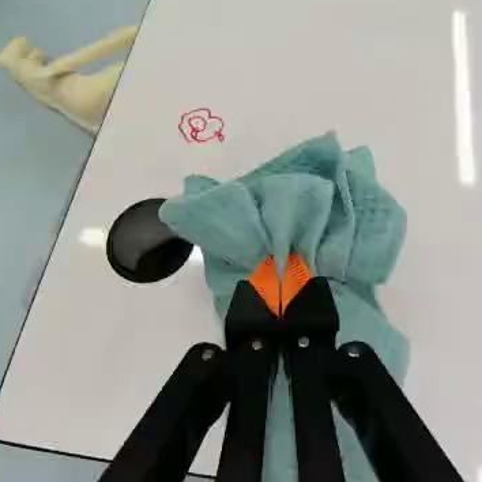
The width of the red scribble is 5 cm.
From the lens, the red scribble is about 38 cm away.
